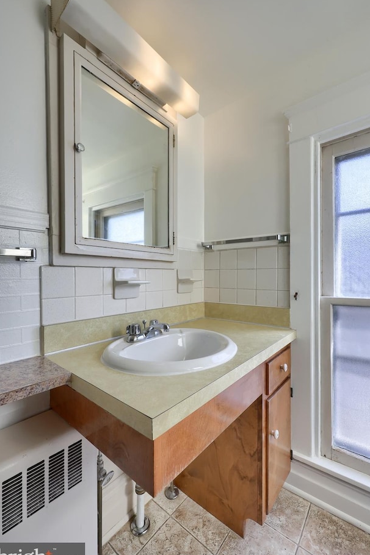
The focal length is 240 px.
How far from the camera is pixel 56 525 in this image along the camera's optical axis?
72 cm

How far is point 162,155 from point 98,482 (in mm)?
1460

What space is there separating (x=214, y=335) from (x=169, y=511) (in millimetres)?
892

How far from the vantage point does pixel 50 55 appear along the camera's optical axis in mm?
855

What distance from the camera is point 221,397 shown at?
694 millimetres

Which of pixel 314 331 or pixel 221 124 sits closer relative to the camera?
pixel 314 331

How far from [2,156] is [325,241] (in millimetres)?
1349

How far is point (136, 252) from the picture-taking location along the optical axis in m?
1.12

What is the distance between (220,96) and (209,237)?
83 cm

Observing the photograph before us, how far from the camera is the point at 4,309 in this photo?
751mm

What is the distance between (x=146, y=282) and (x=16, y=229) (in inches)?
20.1

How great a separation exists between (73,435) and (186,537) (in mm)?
747

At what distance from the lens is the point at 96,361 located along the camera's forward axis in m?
0.78

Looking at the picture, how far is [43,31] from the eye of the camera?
849mm

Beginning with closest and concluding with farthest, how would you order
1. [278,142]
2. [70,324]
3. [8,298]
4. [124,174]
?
[8,298] < [70,324] < [124,174] < [278,142]

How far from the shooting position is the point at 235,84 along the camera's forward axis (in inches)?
54.1

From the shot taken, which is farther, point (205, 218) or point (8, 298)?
point (205, 218)

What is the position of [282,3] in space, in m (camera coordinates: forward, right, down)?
(0.99, 0.39, -1.10)

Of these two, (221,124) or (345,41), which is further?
(221,124)

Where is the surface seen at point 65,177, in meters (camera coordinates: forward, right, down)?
(0.87, -0.43, -0.36)

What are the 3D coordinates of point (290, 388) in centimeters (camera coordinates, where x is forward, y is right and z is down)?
(123, 54, 57)

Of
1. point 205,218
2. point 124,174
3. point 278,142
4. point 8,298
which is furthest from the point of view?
point 205,218

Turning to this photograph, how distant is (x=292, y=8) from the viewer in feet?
3.30
